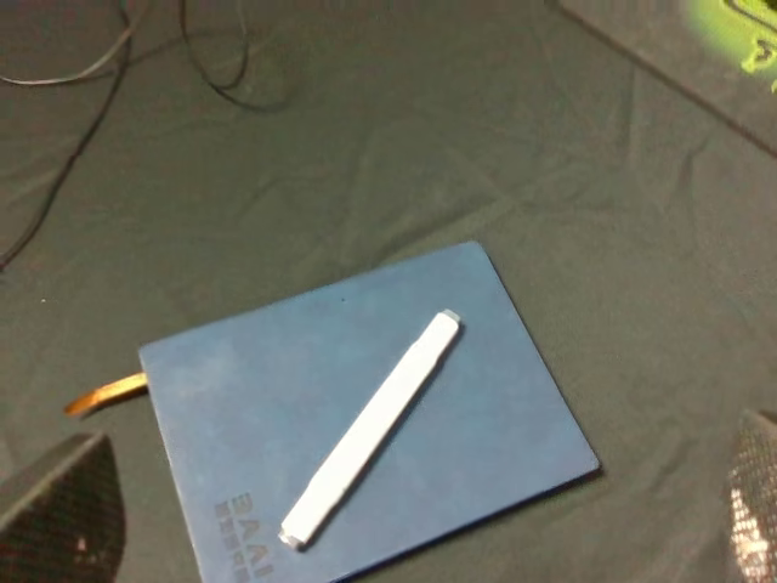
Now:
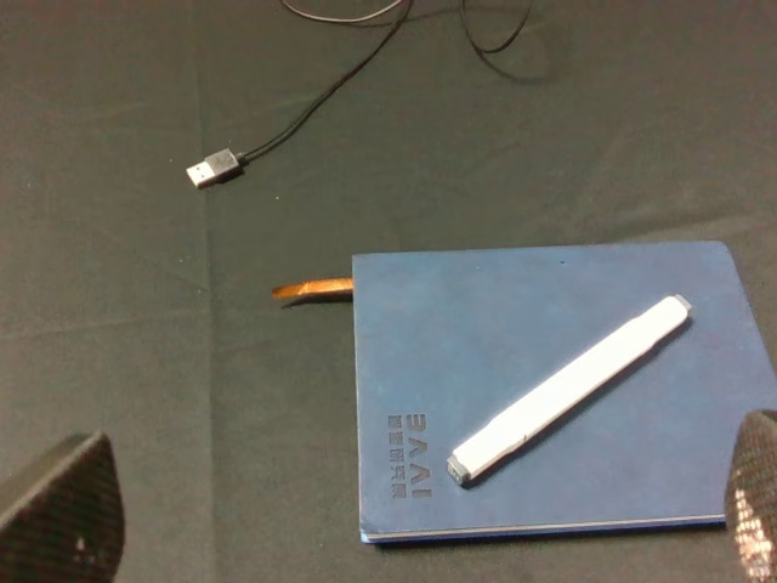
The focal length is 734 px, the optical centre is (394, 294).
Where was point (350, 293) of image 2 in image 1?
[145, 387]
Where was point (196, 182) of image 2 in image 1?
out of view
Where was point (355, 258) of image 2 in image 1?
[142, 350]
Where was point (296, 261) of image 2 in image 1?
[82, 366]
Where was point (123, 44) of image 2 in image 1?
out of view
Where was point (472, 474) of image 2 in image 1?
[305, 540]
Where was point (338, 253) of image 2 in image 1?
[123, 345]
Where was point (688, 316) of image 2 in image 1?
[460, 325]
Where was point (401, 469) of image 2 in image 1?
[239, 554]
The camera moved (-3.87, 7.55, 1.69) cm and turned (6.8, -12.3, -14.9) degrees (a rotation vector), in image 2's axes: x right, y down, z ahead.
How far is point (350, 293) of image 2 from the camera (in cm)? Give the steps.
Match in image 1: (145, 387)
Lens distortion: small
With the camera's turn undone = (145, 387) rotated by (-6.8, 12.3, 14.9) degrees = (281, 424)
Shift in y = 424 − 293 = 131 px
Pixels from centre = 424 − 294 = 130 px
Depth = (focal length × move down − pixels from centre × move ahead) / shift = (734 × 7.55 − 130 × 1.69) / 131 = (5541.7 − 219.7) / 131 = 5322 / 131 = 40.6 cm
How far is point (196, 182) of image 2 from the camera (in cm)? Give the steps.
Match in image 1: out of view, so can't triangulate
Estimated depth ≈ 45.2 cm
